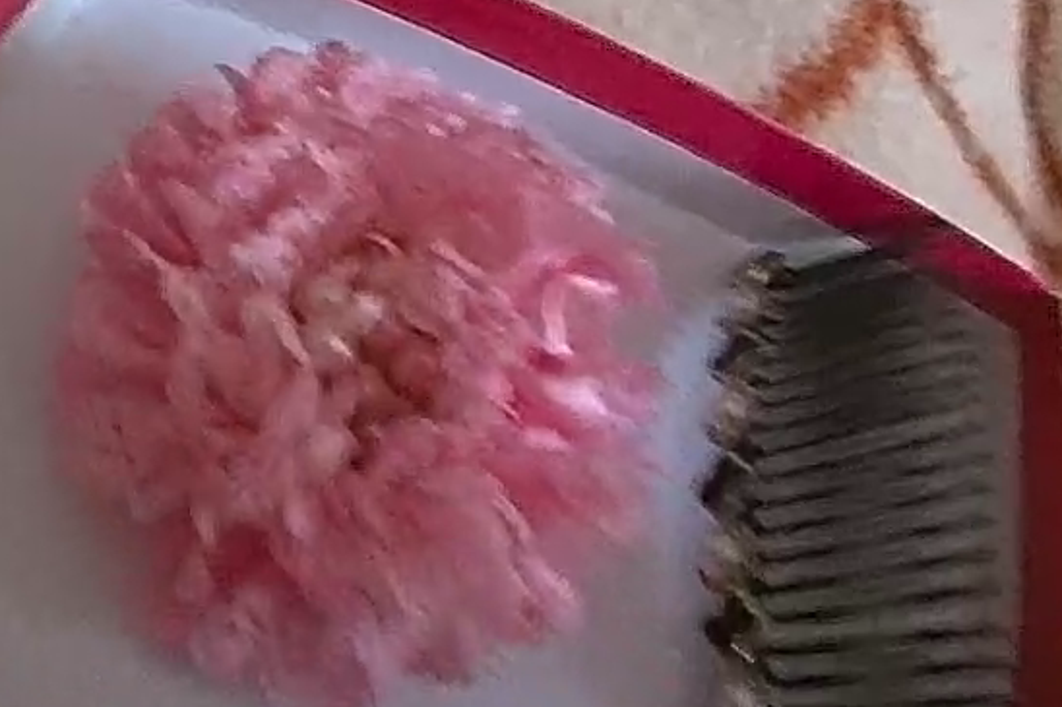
- To get the black hair comb seen at (863, 531) sliding toward the pink fluffy flower seen at (349, 378), which side of it do I hit, right or left, camera view?
= right
- If the black hair comb seen at (863, 531) were dragged vertically to the bottom of the photo, would the bottom-right quarter contain it?
= yes
- Gust hitting the pink fluffy flower seen at (349, 378) on its centre-facing side: would it move left or right in the photo?
= left
